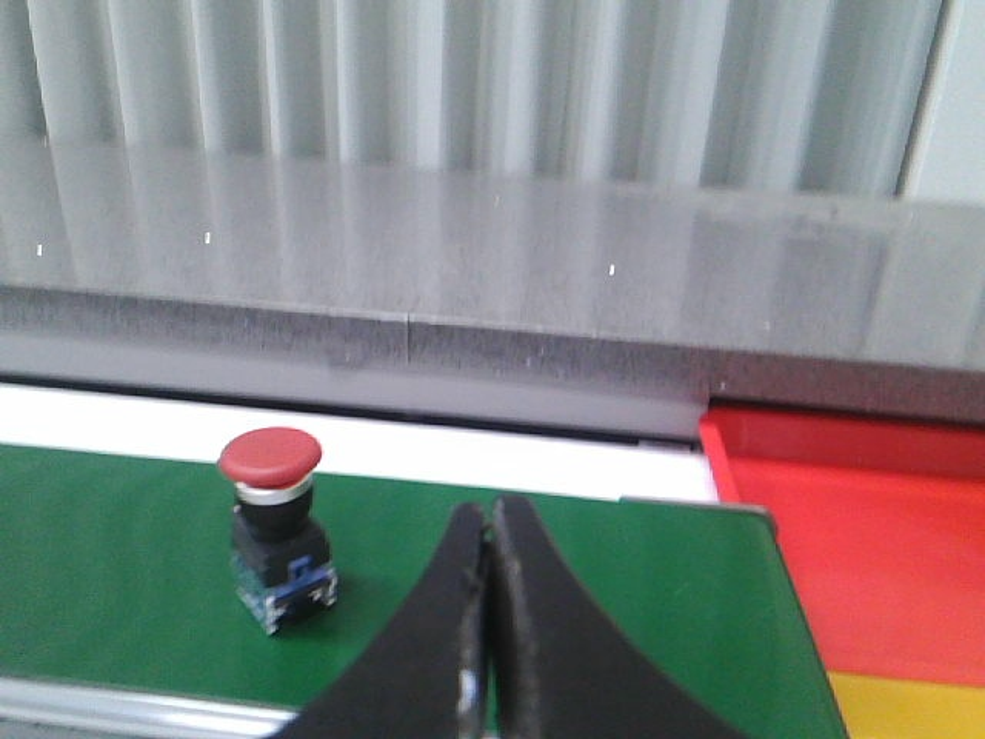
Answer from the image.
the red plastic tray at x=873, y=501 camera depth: 51.6 cm
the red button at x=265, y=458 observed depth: 27.7 cm
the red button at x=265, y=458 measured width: 3.5 cm
